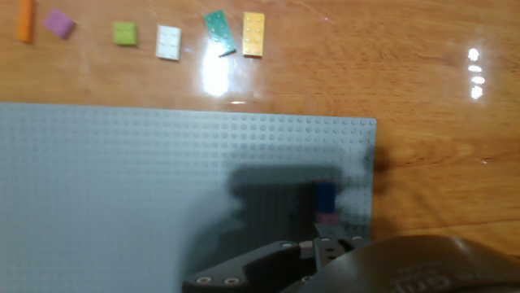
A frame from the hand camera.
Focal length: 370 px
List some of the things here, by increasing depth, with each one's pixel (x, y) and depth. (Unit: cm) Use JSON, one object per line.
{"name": "purple lego brick", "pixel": [58, 22], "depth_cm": 27.9}
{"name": "orange lego brick", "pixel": [30, 29], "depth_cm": 28.2}
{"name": "green lego brick", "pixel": [124, 32], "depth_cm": 28.5}
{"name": "white lego brick", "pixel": [168, 38], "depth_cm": 28.9}
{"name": "green lego brick", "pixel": [216, 24], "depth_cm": 29.2}
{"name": "yellow lego brick", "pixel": [253, 23], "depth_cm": 29.4}
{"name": "blue lego brick", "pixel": [324, 192], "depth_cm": 30.0}
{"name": "gray lego baseplate", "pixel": [93, 199], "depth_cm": 30.4}

